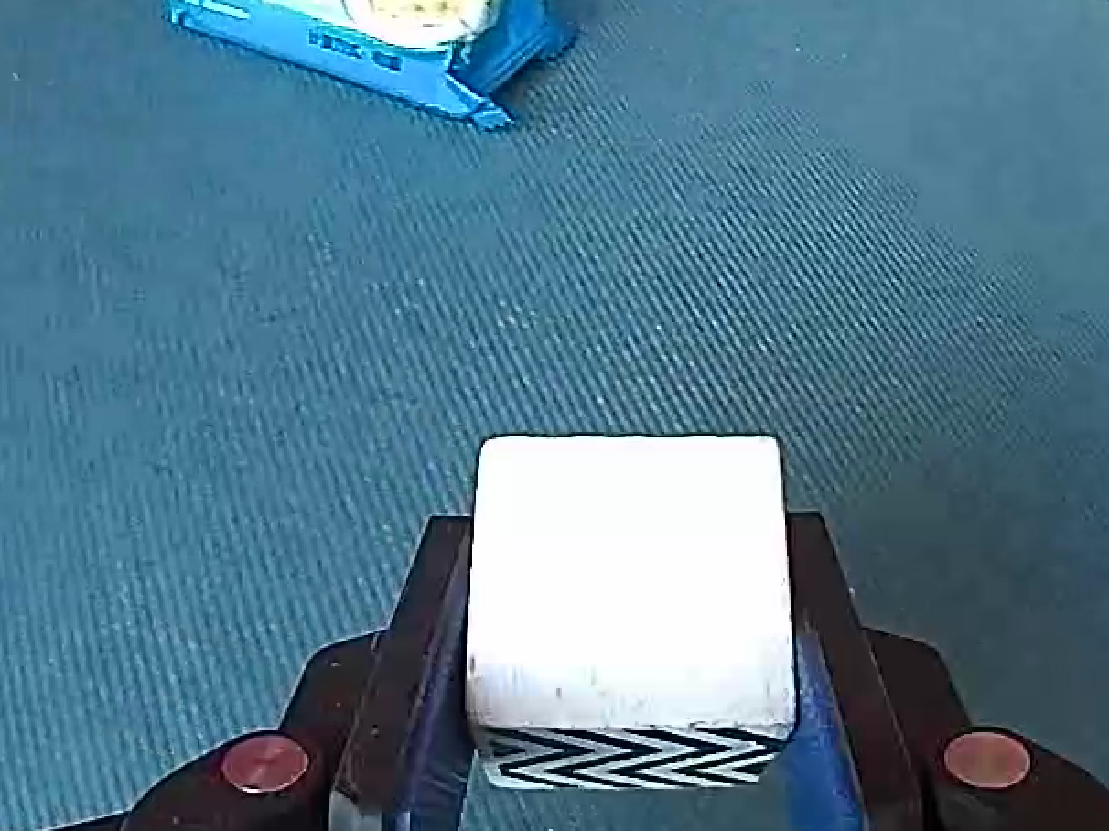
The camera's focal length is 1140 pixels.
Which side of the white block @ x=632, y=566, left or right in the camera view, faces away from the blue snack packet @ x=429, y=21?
Right.
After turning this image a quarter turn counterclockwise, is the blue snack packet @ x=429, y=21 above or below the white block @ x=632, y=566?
Below.
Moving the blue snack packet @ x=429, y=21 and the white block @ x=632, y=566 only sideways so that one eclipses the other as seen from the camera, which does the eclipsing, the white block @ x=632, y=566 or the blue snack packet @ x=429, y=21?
The white block.
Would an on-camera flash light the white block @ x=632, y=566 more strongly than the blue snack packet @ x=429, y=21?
Yes.
